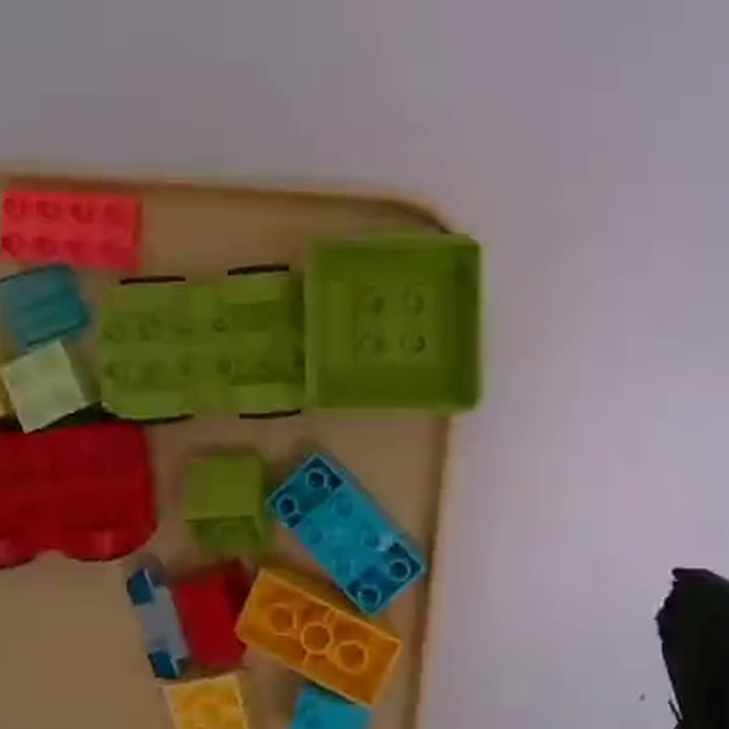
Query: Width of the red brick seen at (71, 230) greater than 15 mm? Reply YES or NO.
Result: YES.
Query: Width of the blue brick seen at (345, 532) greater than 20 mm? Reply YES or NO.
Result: YES.
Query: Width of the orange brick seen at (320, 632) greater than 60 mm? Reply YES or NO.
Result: NO.
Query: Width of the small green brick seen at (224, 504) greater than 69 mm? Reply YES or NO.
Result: NO.
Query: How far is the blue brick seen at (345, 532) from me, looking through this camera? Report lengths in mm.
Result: The blue brick seen at (345, 532) has a depth from the camera of 303 mm.
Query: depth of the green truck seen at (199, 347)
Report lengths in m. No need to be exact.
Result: The green truck seen at (199, 347) sits 0.31 m from the camera.
